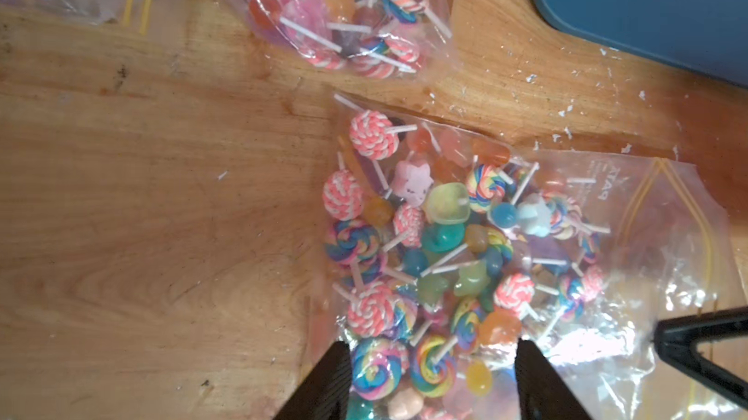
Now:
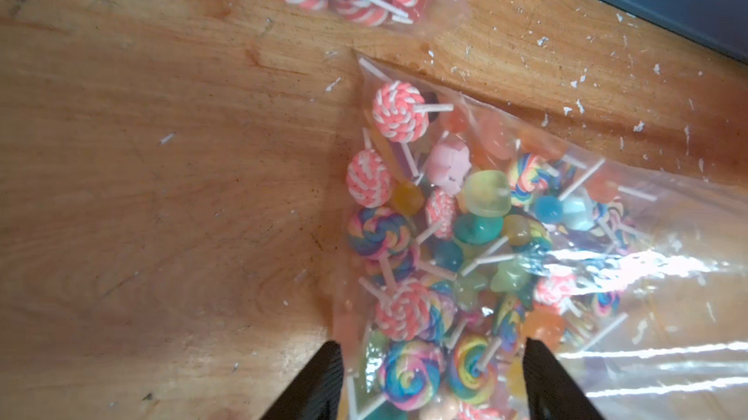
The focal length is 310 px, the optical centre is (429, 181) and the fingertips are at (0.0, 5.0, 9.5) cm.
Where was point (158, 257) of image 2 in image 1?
[215, 269]
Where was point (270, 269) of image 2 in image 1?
[300, 279]
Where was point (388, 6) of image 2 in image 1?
[395, 62]
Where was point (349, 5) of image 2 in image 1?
[364, 64]
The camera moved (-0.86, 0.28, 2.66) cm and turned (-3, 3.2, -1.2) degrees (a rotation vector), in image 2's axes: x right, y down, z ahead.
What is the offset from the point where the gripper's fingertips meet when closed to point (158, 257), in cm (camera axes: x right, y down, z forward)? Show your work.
Match in image 1: (215, 269)
Lens distortion: small
Without the rotation = (215, 269) rotated by (3, -3.2, 1.2) degrees = (190, 250)
Parallax in x = 190 − 158 = 32 px
Pixels from centre = 190 − 429 = -239 px
Depth = (focal length × move right − pixels from centre × move ahead) / parallax = (310 × (-0.86) − (-239) × 2.66) / 32 = (-266.6 − (-635.74)) / 32 = 369.14 / 32 = 11.5 cm
Right of the camera = (x − centre x) × depth / focal length = (158 − 429) × 11.5 / 310 = -10.1 cm
Down from the camera = (y − centre y) × depth / focal length = (257 − 181) × 11.5 / 310 = 2.8 cm
Offset = (right, down, depth) − fingertips = (-10.1, 2.8, 11.5) − (0.0, 5.0, 9.5) = (-10.1, -2.2, 2.0) cm
Between the fingers? no
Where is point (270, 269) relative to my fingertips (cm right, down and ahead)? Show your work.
Match in image 1: (300, 279)
Lens distortion: small
Without the rotation = (300, 279) rotated by (3, -3.2, 1.2) degrees = (279, 261)
Parallax in x = 279 − 270 = 9 px, too small to triangulate
Depth by eye ≈ 13.3 cm
Right of the camera ≈ -6.9 cm
Down from the camera ≈ 3.6 cm
Offset = (right, down, depth) − fingertips = (-6.9, 3.6, 13.3) − (0.0, 5.0, 9.5) = (-6.9, -1.4, 3.8) cm
Between the fingers? no
